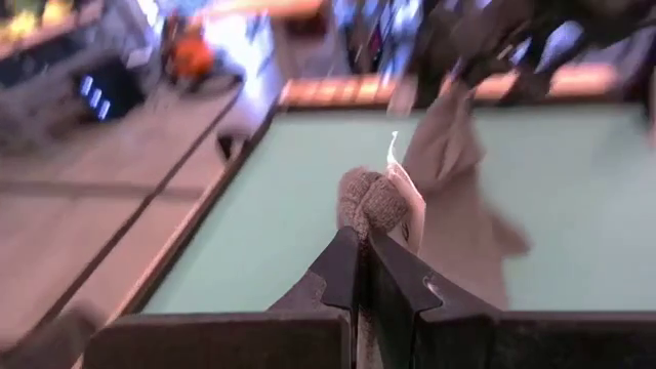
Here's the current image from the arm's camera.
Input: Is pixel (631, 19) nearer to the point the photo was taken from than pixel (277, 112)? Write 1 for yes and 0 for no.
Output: 1
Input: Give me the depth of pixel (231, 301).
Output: The camera is separated from pixel (231, 301) by 46.7 centimetres.
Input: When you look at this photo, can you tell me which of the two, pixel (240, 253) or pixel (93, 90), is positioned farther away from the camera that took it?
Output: Comparing pixel (240, 253) with pixel (93, 90), the object at greater depth is pixel (93, 90).
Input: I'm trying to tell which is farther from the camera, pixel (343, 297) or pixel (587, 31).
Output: Between pixel (343, 297) and pixel (587, 31), the one lying at greater depth is pixel (587, 31).
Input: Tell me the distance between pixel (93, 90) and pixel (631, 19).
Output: Between pixel (93, 90) and pixel (631, 19), the distance is 403.2 centimetres.
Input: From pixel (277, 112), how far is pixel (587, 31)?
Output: The straight-line distance between pixel (277, 112) and pixel (587, 31) is 69.5 centimetres.
